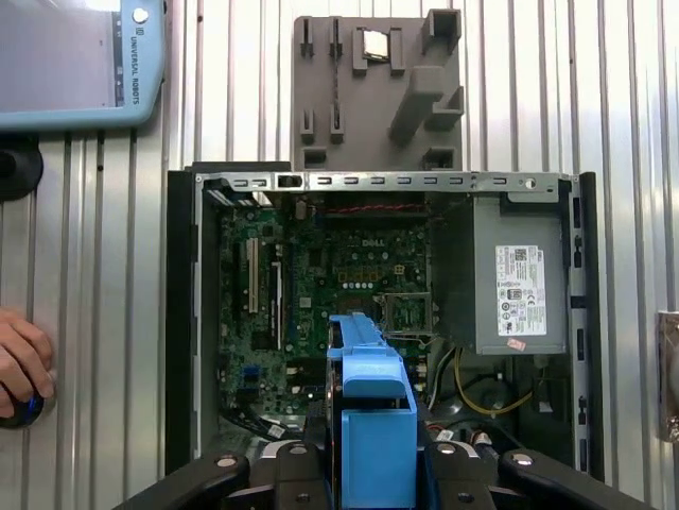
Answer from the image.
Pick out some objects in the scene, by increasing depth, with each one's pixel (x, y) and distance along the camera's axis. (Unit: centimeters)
- gray power supply: [500, 267]; 36.2 cm
- green motherboard: [283, 275]; 42.9 cm
- black round object: [25, 413]; 46.4 cm
- blue tablet: [65, 64]; 49.3 cm
- small silver chip: [376, 44]; 51.6 cm

